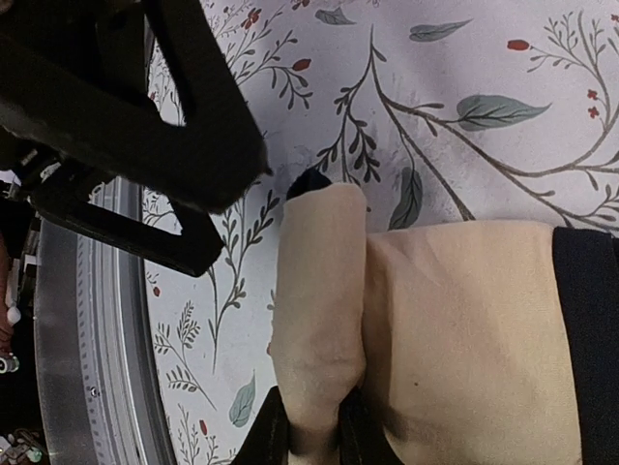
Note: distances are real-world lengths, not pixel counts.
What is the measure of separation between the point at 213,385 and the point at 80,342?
0.231 metres

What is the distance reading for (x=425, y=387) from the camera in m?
0.083

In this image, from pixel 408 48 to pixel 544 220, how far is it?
83mm

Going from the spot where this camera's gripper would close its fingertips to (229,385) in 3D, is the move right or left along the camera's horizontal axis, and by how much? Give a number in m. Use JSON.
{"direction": "left", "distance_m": 0.039}

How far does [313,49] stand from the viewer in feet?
0.479

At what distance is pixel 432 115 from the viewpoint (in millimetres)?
105

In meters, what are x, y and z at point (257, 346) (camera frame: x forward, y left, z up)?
(0.132, 0.022, -0.049)

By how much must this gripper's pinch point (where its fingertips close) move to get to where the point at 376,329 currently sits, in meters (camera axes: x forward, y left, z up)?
(0.001, -0.018, 0.022)

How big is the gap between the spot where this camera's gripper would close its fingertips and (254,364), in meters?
0.045

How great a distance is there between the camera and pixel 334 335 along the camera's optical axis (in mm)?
77

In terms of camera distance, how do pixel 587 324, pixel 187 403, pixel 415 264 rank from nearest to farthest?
1. pixel 587 324
2. pixel 415 264
3. pixel 187 403

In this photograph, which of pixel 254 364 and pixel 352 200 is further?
pixel 254 364

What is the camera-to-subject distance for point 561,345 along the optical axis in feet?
0.212

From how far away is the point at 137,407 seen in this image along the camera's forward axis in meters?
0.189

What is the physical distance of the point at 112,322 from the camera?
22.4cm

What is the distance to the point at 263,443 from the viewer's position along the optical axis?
6.3 centimetres

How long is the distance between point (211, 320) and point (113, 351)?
5.34 inches

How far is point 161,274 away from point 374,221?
0.140 m

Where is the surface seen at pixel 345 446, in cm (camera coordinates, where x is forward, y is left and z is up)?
(6.7, -0.8, -5.2)

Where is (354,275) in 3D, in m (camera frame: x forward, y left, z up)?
(0.081, -0.011, -0.011)

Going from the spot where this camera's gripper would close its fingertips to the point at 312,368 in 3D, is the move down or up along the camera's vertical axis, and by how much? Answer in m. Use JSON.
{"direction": "up", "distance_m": 0.019}

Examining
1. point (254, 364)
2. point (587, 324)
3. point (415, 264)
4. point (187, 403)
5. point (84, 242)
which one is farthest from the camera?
point (84, 242)

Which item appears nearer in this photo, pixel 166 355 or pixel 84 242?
pixel 166 355

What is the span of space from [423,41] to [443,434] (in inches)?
5.45

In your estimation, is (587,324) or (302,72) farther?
(302,72)

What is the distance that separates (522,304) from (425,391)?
3.7cm

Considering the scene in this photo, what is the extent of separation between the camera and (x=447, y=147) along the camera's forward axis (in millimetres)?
100
